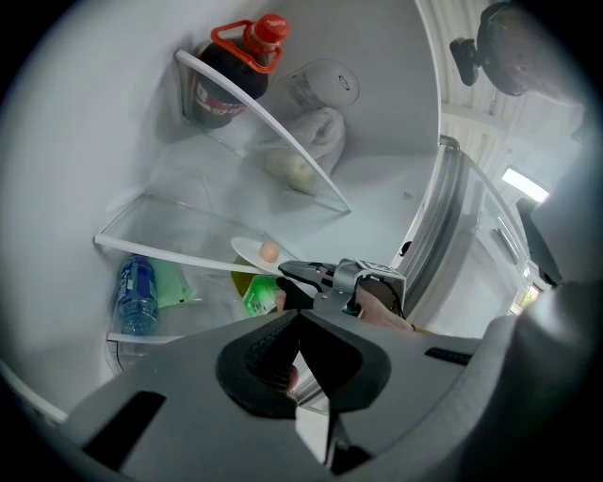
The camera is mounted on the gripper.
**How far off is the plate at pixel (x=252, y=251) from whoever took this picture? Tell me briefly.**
The depth is 26.8 centimetres.

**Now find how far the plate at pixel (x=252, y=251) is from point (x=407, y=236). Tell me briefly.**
Just about 31.7 centimetres.

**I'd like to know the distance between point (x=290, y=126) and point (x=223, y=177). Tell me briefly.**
About 23.7 centimetres.

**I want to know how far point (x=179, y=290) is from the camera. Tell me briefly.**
Its depth is about 24.6 centimetres.

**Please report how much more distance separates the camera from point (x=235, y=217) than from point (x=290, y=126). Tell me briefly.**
It's 11.8 centimetres farther away.

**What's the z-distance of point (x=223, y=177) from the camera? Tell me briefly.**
Roughly 36.5 centimetres.

